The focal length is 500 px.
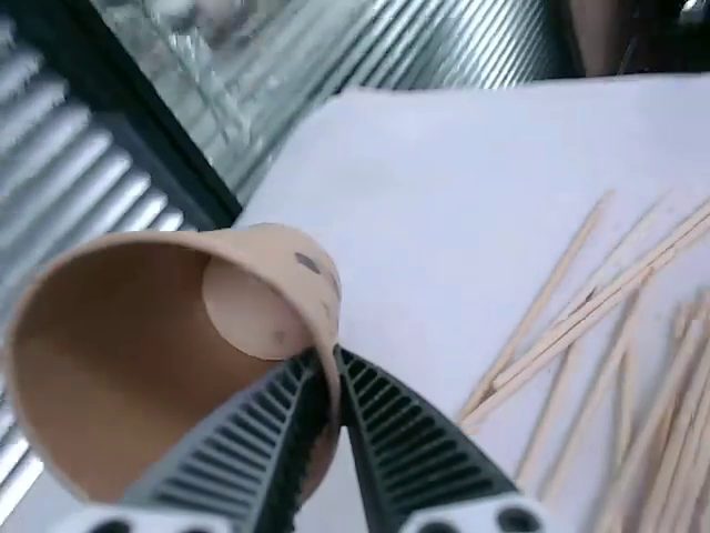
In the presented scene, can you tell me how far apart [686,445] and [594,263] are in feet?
0.361

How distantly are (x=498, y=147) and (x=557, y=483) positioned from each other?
249 mm

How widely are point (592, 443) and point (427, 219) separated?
0.195 meters

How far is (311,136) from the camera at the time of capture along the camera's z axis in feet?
1.768

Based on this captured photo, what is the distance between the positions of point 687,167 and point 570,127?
0.289 feet

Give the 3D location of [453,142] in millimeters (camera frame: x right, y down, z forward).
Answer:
(81, -106, 421)

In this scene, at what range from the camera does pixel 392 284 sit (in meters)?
0.362

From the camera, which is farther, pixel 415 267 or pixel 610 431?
pixel 415 267

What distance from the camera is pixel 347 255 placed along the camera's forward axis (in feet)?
1.320

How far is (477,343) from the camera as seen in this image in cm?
30.3

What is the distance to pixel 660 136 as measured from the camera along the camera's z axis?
327 mm

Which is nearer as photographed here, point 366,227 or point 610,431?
point 610,431

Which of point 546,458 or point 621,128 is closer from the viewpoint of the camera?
point 546,458

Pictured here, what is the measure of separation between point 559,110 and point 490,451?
26.1 centimetres

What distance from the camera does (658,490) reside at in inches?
8.69

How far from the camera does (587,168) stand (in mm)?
341

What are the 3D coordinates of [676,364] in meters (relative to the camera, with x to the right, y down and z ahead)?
(0.157, 0.047, 0.246)

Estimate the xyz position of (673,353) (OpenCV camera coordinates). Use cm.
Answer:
(15.8, 4.2, 25.0)

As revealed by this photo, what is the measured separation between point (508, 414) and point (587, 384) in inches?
1.71

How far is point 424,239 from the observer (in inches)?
14.71

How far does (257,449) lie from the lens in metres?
0.093
